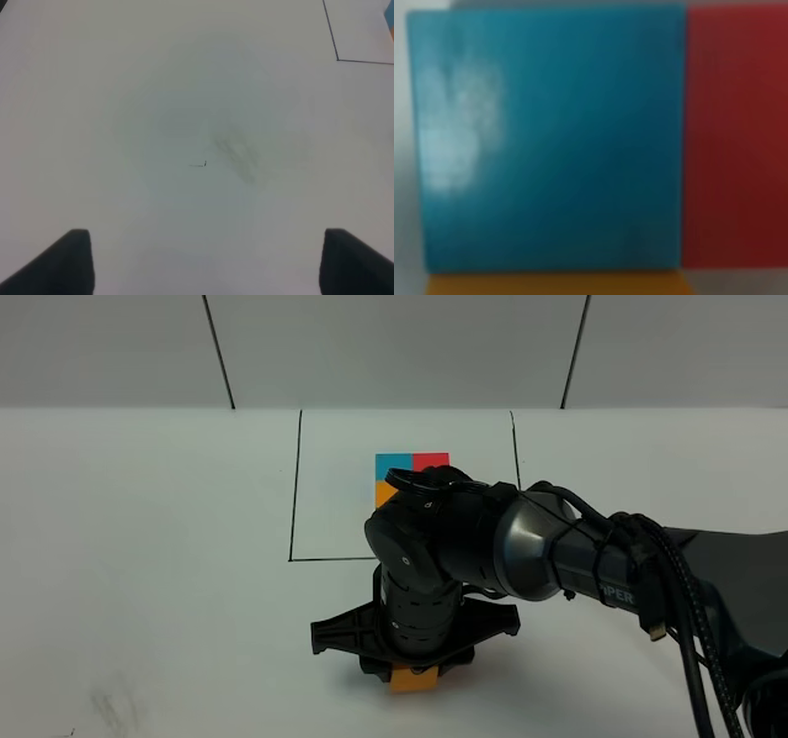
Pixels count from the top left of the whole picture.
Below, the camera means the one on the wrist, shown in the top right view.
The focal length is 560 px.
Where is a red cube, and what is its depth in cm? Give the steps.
Pixel: (783, 135)
Endpoints: (781, 4), (781, 267)
Apparent size = 267 - 4 = 263 px
Actual size ≈ 5.0 cm
Depth = focal length · actual size / apparent size = 560 · 5.0 / 263 = 10.6 cm
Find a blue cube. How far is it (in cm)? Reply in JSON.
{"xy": [550, 139], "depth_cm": 10.2}
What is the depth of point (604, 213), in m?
0.105
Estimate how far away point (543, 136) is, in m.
0.102
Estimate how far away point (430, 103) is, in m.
0.101
